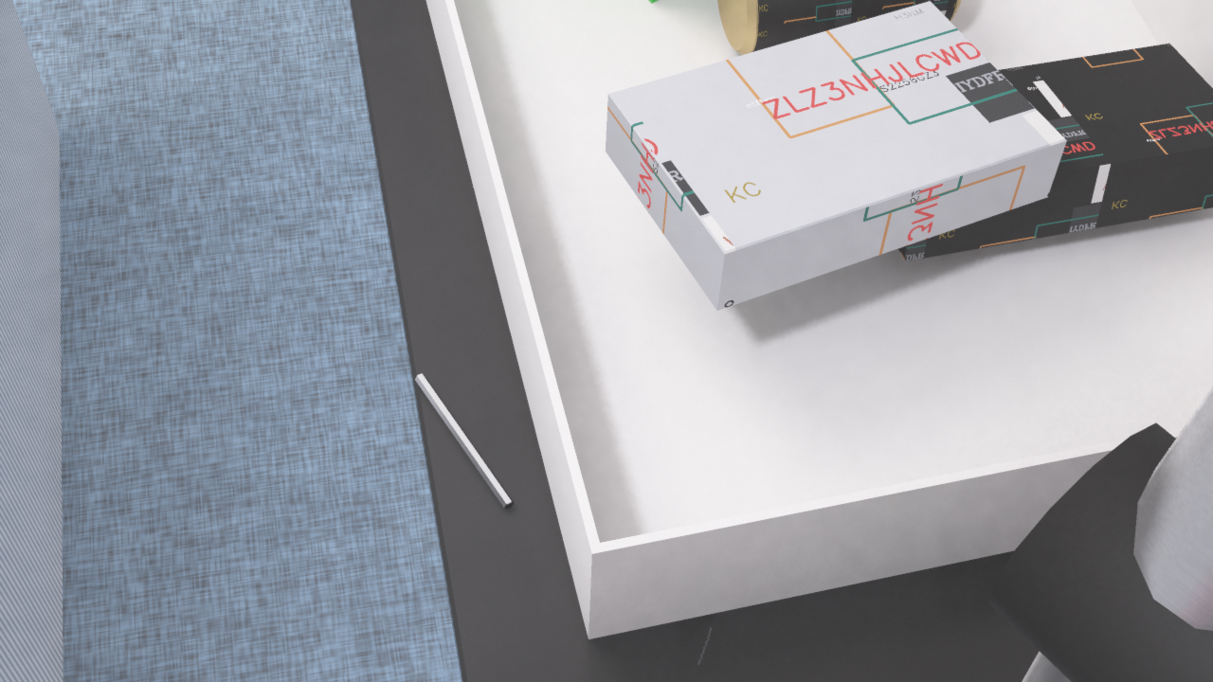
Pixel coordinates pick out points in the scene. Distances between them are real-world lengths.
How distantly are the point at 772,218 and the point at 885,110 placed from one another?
0.302ft

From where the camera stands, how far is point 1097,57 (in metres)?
0.83

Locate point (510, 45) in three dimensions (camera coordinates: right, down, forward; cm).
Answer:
(-5.3, -16.3, 87.6)

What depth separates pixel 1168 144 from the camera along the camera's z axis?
76.9 centimetres

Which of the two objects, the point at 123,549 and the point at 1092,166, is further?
the point at 123,549

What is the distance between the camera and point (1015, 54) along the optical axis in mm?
883

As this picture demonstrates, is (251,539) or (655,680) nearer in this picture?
(655,680)

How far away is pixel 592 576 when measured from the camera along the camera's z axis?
62.4 cm

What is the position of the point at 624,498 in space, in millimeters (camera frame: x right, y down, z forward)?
(8, 70, 707)

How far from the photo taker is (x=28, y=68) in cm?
179.0

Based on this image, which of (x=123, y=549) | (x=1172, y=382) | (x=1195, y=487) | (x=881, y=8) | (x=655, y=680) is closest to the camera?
(x=1195, y=487)

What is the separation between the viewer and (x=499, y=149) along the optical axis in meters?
0.83

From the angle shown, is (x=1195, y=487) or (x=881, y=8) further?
(x=881, y=8)

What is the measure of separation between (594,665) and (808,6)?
37.3 centimetres

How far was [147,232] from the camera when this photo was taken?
1832 millimetres

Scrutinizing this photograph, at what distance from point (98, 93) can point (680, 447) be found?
4.755ft

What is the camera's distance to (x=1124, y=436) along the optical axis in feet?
2.41

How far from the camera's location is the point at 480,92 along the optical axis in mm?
854

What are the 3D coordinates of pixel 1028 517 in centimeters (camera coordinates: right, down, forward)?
(18.0, 7.5, 67.6)

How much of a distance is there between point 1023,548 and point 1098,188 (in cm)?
35.6

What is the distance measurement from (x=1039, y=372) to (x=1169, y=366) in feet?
0.21

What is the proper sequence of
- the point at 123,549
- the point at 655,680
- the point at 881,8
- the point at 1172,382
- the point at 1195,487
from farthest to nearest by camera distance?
the point at 123,549, the point at 881,8, the point at 1172,382, the point at 655,680, the point at 1195,487

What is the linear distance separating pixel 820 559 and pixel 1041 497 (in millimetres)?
96
